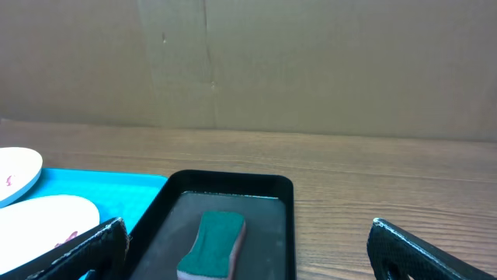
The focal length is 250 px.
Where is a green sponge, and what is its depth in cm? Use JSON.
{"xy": [207, 264], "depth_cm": 25.8}
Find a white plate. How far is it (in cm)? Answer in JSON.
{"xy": [45, 220], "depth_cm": 35.1}
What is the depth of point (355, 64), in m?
0.531
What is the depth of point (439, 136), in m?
0.571
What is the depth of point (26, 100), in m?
0.726
